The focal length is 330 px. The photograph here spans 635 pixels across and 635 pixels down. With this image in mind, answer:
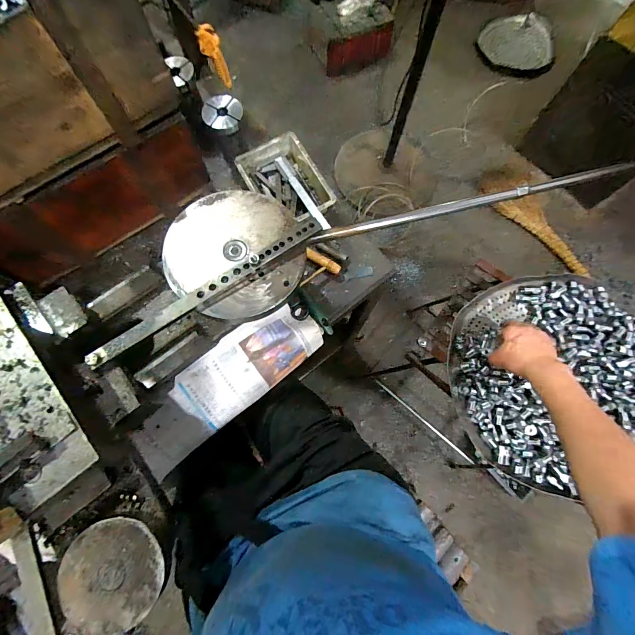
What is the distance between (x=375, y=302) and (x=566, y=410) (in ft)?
3.253

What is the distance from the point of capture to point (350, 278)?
594 mm

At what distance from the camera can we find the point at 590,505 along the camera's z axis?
323 millimetres

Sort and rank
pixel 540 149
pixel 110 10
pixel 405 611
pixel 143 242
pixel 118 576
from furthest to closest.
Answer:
1. pixel 540 149
2. pixel 143 242
3. pixel 110 10
4. pixel 118 576
5. pixel 405 611

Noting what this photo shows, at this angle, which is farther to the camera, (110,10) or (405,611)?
(110,10)

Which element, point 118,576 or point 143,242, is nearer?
point 118,576

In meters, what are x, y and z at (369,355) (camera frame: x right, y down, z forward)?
(0.205, 0.150, 1.293)

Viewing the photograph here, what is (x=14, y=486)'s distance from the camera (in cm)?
31.3

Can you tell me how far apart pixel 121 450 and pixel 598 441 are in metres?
0.507

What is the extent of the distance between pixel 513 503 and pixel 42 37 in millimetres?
1507

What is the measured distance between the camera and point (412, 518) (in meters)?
0.491

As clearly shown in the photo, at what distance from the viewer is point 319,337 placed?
56.1 centimetres

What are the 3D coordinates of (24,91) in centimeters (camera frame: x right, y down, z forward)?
(-31.6, -24.3, 35.6)

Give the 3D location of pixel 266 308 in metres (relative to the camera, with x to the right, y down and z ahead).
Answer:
(-0.067, -0.012, 0.434)

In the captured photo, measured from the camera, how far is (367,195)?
143.9 cm

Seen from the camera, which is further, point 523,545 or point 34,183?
point 523,545

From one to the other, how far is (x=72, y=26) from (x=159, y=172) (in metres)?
0.201

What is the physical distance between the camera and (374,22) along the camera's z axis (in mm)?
1656

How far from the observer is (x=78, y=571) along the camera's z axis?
32.3 cm

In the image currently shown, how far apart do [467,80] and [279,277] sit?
2295mm

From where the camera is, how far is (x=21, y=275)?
51.1 cm

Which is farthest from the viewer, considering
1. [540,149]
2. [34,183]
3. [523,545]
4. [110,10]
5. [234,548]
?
[540,149]

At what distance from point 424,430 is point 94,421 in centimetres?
109.9
